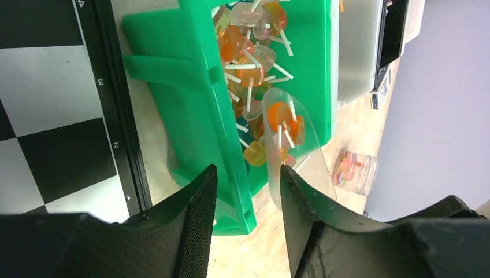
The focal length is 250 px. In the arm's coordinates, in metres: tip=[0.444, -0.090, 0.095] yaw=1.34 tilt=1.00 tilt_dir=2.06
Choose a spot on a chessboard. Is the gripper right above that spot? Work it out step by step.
Chessboard: pixel (72, 170)
Spot straight below the gripper: (193, 152)
Offset right in the image ≈ -0.074 m
Offset up in the image ≈ 0.009 m (as if seen from straight overhead; perspective puts the point's pixel below the landing spot)
Image right, in the arm's axes = (cos(yaw), sin(yaw)) = (cos(1.34), sin(1.34)) = (0.229, 0.973)
Image up, in the arm's axes = (-sin(yaw), cos(yaw)) = (-0.973, 0.229)
Move = offset right × image right + offset up × image up = -0.074 × (0.229, 0.973) + 0.009 × (-0.973, 0.229) = (-0.026, -0.070) m
New position = tip + move = (0.444, -0.090) + (-0.026, -0.070) = (0.418, -0.160) m
Distance to move = √((-0.026)² + (-0.070)²) = 0.075 m
Lined up (within 0.02 m)? 0.075 ≥ 0.02, so no
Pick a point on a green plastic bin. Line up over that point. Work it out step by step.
Green plastic bin: pixel (174, 61)
Spot straight below the gripper: (193, 152)
Offset right in the image ≈ -0.037 m
Offset up in the image ≈ 0.062 m
Image right, in the arm's axes = (cos(yaw), sin(yaw)) = (cos(1.34), sin(1.34)) = (0.229, 0.973)
Image up, in the arm's axes = (-sin(yaw), cos(yaw)) = (-0.973, 0.229)
Move = offset right × image right + offset up × image up = -0.037 × (0.229, 0.973) + 0.062 × (-0.973, 0.229) = (-0.069, -0.022) m
New position = tip + move = (0.444, -0.090) + (-0.069, -0.022) = (0.375, -0.112) m
Distance to move = √((-0.069)² + (-0.022)²) = 0.072 m
Lined up already (within 0.02 m)? 0.072 ≥ 0.02, so no
